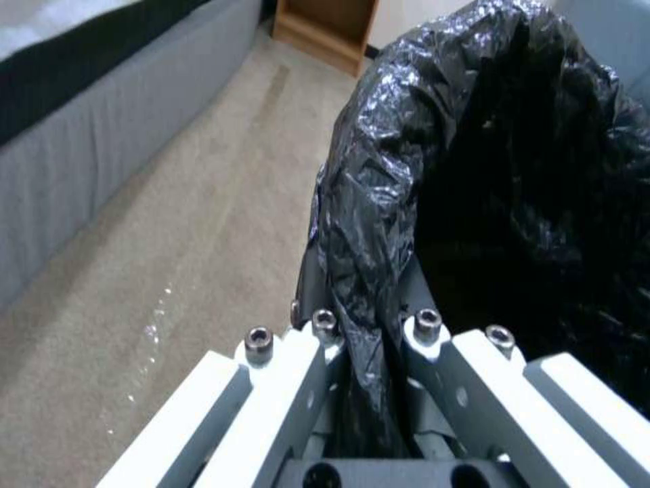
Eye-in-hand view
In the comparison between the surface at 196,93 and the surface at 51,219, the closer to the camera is the surface at 51,219.
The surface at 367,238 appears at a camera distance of 10.1 cm.
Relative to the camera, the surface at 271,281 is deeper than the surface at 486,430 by 56.4 cm.
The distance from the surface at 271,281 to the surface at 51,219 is 34.5 cm.
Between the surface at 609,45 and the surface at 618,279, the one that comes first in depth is the surface at 618,279.
